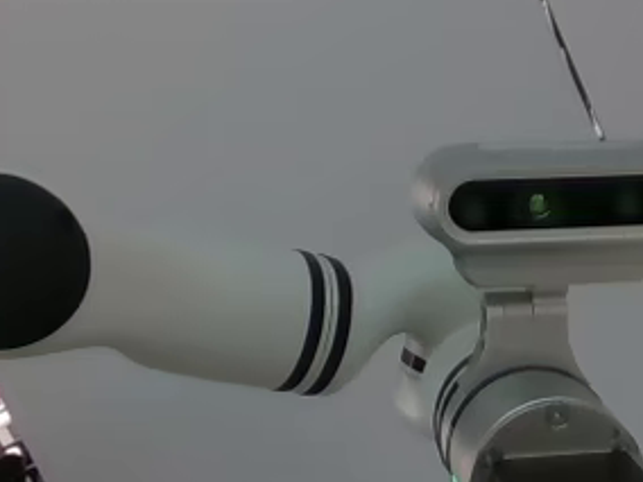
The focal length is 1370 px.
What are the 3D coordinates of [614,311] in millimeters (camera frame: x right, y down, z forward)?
(184, 43, 848)

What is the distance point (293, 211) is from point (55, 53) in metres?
0.169

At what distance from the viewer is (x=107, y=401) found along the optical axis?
2.894 feet

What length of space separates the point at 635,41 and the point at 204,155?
0.272m

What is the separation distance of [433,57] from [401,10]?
34 mm

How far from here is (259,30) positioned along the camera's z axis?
33.43 inches

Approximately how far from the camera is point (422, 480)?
0.868 metres

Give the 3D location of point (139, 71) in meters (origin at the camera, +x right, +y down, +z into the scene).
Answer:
(-0.109, -0.102, 0.858)

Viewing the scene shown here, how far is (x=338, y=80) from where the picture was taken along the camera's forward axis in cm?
84.8

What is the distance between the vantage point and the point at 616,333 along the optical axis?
33.41 inches

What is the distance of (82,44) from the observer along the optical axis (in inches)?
33.84

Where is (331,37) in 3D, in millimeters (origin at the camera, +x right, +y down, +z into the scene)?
(7, -123, 846)

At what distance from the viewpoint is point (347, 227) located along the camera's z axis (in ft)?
2.808

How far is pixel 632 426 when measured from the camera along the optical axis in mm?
854

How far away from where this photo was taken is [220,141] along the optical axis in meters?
0.858
